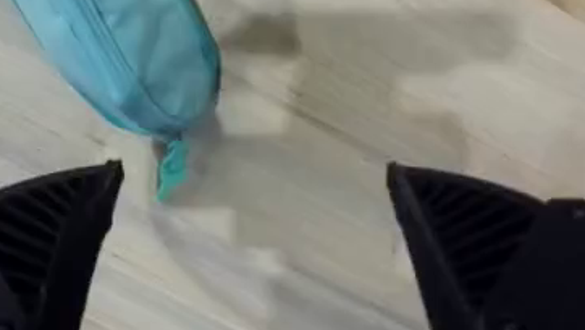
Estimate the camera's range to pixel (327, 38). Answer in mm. 365 mm.
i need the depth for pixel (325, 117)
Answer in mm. 376 mm.
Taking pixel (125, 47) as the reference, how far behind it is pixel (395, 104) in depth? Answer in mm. 102 mm.
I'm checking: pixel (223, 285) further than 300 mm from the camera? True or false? True.
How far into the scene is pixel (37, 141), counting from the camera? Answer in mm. 366 mm.
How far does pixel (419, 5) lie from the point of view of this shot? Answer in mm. 364 mm.
